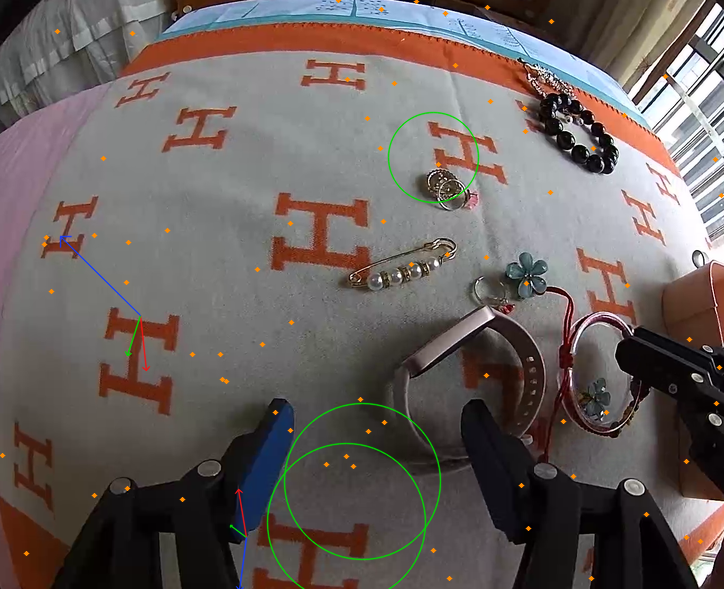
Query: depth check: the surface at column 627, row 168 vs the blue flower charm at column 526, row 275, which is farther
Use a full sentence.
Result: Checking the surface at column 627, row 168 against the blue flower charm at column 526, row 275, the farther from the camera turns out to be the surface at column 627, row 168.
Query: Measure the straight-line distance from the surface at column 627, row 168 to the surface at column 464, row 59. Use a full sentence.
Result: distance from the surface at column 627, row 168 to the surface at column 464, row 59 is roughly 18.4 cm
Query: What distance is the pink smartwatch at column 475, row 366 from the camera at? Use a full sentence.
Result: In camera coordinates, the pink smartwatch at column 475, row 366 has a depth of 13.4 cm.
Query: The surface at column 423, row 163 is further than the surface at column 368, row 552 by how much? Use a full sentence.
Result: The depth of the surface at column 423, row 163 exceeds that of the surface at column 368, row 552 by 7.2 cm.
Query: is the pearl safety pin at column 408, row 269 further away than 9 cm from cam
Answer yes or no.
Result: yes
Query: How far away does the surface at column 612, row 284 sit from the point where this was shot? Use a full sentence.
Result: The image puts the surface at column 612, row 284 at a depth of 16.0 cm.
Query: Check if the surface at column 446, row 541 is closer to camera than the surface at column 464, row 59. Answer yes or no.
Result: yes
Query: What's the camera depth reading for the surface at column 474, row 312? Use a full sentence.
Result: The surface at column 474, row 312 sits 12.6 cm from the camera.
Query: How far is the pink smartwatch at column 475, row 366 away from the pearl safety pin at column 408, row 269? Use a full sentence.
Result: A string stretched from the pink smartwatch at column 475, row 366 to the pearl safety pin at column 408, row 269 would measure 5.2 cm.
